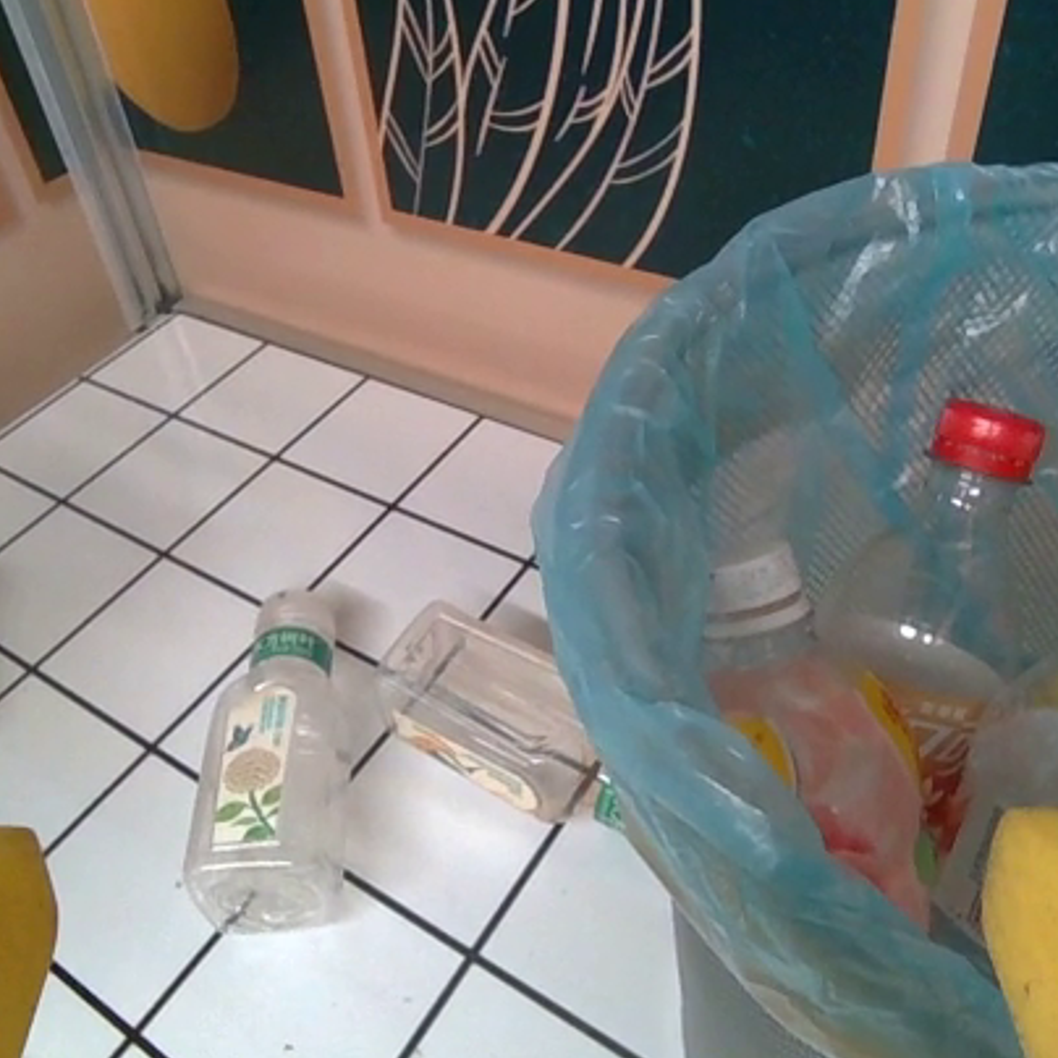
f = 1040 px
To help a person at the camera spot the white-capped bottle seen at (x=265, y=847), should I tell them it's right or left of the red-capped bottle seen at (x=917, y=611)?
left

Which piece, right or left, would the red-capped bottle seen at (x=917, y=611) land in if the picture were sliced top to bottom at a point between the white-capped bottle seen at (x=265, y=847) and the red-capped bottle seen at (x=917, y=611)?
right

If you rotated this photo by 180 degrees, would the red-capped bottle seen at (x=917, y=611) be the higher of the two, compared with the white-capped bottle seen at (x=265, y=847)?
no

If objects in the photo were listed from top to bottom, which of the red-capped bottle seen at (x=917, y=611) or the white-capped bottle seen at (x=265, y=847) would come later?
the white-capped bottle

